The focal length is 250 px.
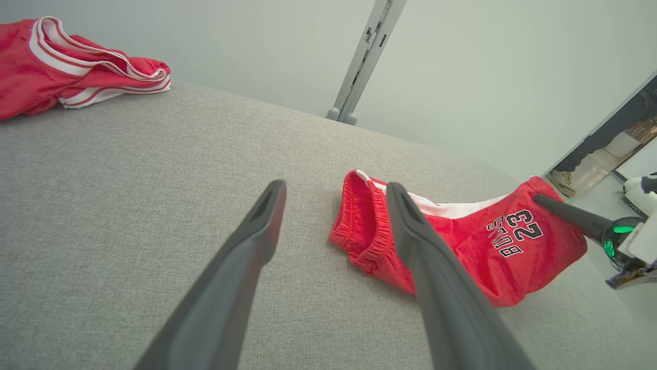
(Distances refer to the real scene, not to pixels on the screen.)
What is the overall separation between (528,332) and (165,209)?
0.442 metres

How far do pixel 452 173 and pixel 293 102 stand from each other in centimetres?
53.8

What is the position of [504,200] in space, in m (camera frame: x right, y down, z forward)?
(0.235, 0.034, 0.333)

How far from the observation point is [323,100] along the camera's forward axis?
2.728 ft

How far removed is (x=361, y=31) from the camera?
703mm

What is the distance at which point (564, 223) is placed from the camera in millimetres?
290

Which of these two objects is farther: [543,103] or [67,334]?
[543,103]

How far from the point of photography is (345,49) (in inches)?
28.83

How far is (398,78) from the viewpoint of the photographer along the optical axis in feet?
2.626

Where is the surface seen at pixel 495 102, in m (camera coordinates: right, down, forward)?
(0.589, -0.259, 0.881)

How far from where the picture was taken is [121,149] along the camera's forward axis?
26.7 cm

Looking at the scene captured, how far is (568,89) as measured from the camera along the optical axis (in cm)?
86.8

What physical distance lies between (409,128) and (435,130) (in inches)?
4.15

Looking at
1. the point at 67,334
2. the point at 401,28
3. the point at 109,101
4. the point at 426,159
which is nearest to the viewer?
the point at 67,334

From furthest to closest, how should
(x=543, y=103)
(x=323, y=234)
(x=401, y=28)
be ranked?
(x=543, y=103) → (x=401, y=28) → (x=323, y=234)

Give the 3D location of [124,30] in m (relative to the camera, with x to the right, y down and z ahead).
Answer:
(-0.540, -0.379, 0.630)

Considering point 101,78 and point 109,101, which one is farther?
point 109,101

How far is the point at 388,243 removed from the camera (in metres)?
0.231

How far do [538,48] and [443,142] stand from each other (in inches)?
16.07

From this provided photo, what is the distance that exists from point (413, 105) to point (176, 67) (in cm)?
75.3

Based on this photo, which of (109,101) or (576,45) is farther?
(576,45)

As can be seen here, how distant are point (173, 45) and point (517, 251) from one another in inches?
34.63

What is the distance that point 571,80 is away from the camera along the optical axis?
84.3 cm
